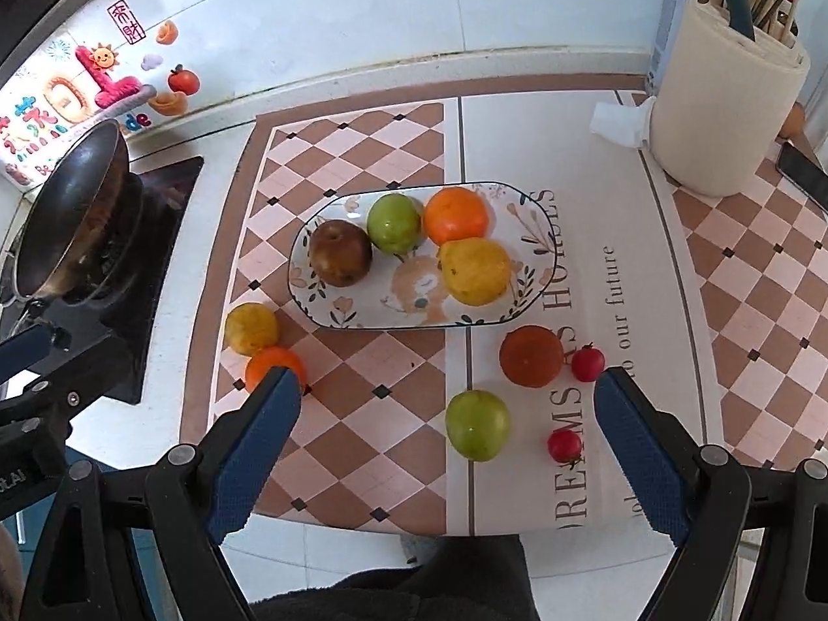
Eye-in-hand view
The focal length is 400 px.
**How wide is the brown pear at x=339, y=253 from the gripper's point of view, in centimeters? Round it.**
~6 centimeters

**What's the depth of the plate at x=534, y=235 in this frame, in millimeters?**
~400 millimeters

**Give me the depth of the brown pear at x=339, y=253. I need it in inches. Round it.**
~15 inches

